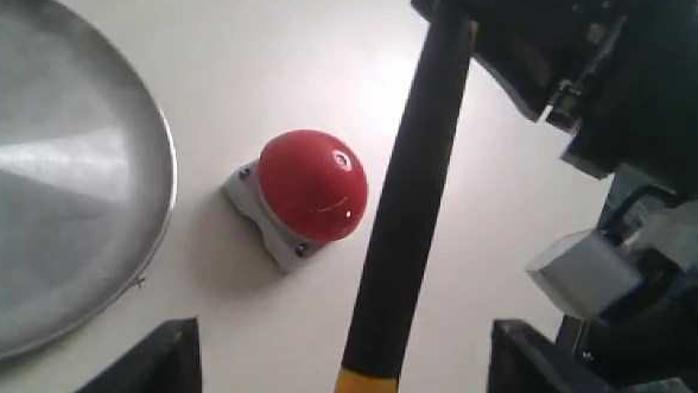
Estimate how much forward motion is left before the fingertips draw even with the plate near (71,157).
10.4 in

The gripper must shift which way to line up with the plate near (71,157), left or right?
left

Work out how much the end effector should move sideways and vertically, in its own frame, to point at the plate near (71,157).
left by 6.9 in, down by 1.3 in

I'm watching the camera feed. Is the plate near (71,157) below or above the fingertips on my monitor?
above

